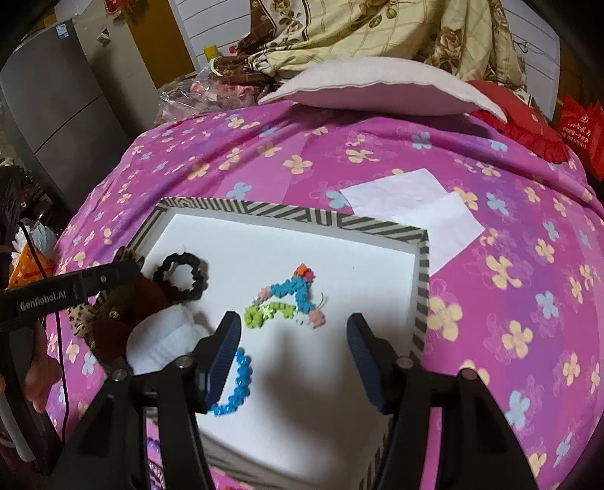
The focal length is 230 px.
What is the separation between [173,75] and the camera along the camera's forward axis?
85.3 cm

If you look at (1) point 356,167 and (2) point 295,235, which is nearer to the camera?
(2) point 295,235

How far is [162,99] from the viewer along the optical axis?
0.573 meters

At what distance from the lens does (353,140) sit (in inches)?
12.90

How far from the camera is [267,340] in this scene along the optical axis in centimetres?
18.6

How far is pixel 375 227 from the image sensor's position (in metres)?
0.194

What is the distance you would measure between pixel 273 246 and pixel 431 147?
298 millimetres

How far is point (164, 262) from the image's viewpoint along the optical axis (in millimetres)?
244

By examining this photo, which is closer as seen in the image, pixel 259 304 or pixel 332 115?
pixel 259 304

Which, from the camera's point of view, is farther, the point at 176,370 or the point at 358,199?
the point at 358,199

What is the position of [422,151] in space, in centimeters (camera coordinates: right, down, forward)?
(20.4, -16.6, 29.0)

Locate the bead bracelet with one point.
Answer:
(285, 301)

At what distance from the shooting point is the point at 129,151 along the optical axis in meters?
0.554

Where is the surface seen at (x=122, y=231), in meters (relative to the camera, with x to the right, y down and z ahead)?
(-0.299, -0.047, 0.328)

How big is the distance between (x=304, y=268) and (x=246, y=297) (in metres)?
0.062

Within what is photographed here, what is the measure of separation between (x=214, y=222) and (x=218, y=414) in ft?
0.725

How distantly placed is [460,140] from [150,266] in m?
0.500

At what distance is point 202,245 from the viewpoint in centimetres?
26.4
